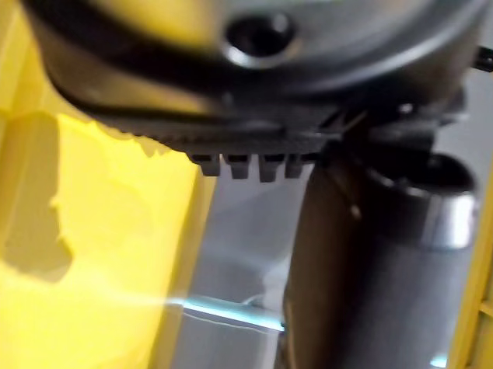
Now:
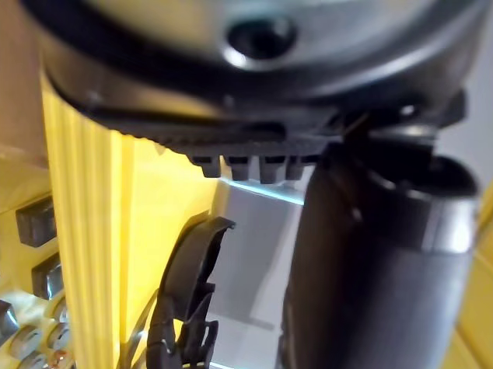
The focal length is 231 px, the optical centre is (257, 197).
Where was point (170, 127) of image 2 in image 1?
on the gripper
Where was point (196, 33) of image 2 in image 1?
moved
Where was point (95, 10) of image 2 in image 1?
on the gripper
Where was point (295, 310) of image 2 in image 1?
on the gripper
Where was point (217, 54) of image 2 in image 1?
moved
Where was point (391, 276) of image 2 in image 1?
on the gripper
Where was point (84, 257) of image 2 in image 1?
out of view
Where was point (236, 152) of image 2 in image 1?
on the gripper
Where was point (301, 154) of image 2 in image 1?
on the gripper
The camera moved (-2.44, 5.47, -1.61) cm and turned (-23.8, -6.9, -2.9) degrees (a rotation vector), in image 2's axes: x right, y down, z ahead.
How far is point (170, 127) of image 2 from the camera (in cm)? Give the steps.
Same point in image 1: it moves with the camera, so can't triangulate
Estimated depth ≈ 5.9 cm
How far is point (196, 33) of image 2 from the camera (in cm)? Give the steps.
Same point in image 1: it moved, so can't triangulate
Estimated depth ≈ 4.3 cm
